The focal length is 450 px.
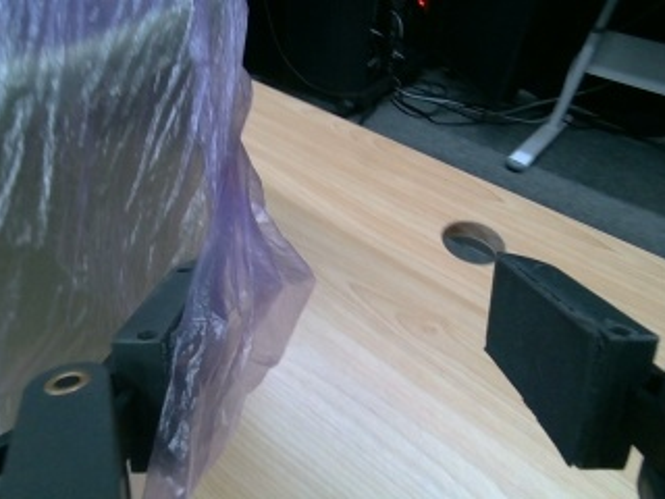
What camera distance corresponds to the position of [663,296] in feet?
1.086

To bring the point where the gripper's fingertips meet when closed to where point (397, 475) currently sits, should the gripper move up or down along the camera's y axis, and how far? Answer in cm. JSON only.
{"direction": "down", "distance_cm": 10.8}

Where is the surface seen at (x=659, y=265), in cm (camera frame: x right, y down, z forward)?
(25.1, 1.2, 35.4)

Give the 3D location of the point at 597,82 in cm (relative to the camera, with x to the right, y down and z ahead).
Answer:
(102.2, -64.7, 176.9)

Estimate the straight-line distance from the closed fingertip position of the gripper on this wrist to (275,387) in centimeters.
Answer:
16.6

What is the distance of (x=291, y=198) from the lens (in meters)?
0.379

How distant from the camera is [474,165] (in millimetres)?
1600

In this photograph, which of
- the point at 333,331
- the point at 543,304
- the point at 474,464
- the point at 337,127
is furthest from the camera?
the point at 337,127

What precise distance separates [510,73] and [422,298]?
59.47 inches

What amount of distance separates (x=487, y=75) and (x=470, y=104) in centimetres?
21.9

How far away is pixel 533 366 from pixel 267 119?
1.402ft

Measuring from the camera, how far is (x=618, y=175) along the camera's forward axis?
161.4cm

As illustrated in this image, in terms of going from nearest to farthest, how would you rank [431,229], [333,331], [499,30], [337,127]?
[333,331] < [431,229] < [337,127] < [499,30]

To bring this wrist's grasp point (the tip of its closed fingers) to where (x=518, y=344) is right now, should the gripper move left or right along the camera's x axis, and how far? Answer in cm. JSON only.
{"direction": "right", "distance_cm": 3.1}

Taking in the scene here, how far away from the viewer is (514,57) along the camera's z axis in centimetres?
152.0

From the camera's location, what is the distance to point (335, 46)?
1.553m

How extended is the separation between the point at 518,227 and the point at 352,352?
0.613 feet

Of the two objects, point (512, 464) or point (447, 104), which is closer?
point (512, 464)

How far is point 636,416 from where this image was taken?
67mm

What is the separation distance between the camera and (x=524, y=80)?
5.740ft

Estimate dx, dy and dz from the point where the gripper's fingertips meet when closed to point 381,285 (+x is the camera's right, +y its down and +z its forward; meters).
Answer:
(0.029, 0.019, 0.205)

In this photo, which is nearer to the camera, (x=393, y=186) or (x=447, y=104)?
(x=393, y=186)

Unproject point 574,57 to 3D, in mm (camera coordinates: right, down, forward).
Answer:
(877, -698, 1659)

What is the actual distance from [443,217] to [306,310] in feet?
0.490

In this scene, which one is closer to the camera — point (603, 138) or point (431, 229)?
point (431, 229)

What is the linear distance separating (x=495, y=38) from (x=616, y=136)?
26.19 inches

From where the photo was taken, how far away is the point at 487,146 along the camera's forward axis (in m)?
1.693
